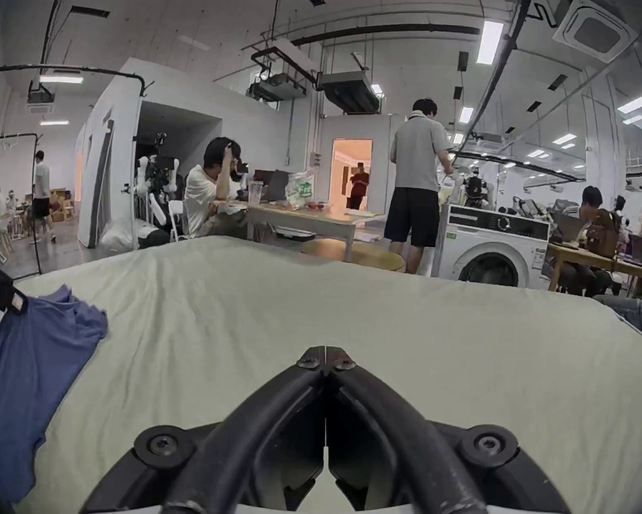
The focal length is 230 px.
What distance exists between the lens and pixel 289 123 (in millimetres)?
5663

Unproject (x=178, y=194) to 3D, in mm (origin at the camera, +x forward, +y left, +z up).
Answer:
(2776, 1956, 832)

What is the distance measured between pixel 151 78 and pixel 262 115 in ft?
9.870

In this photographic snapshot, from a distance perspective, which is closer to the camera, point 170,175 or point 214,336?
point 214,336

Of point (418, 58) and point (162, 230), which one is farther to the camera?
point (418, 58)

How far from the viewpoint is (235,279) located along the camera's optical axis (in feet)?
2.136

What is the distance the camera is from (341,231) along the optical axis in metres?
1.194

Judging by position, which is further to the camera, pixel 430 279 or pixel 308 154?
pixel 308 154

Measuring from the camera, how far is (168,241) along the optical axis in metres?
2.216

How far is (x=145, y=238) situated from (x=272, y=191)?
1.877m

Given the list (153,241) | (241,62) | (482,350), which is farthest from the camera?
(241,62)

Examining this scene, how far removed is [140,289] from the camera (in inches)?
19.39

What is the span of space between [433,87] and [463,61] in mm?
1304

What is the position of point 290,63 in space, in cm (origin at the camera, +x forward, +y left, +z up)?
(379.3, 65.2, 402.6)

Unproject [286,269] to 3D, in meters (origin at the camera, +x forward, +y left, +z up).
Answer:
(0.798, 0.119, -0.042)

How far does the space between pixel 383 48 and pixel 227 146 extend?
608.7cm

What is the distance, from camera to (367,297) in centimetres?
62.7

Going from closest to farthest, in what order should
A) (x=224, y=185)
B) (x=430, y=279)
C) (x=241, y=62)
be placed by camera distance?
(x=430, y=279)
(x=224, y=185)
(x=241, y=62)

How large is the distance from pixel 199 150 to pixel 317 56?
385.4 cm

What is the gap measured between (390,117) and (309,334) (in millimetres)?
6498

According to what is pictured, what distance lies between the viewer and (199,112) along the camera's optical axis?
3636mm

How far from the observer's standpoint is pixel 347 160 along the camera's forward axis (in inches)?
243.79

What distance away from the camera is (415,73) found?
16.997ft
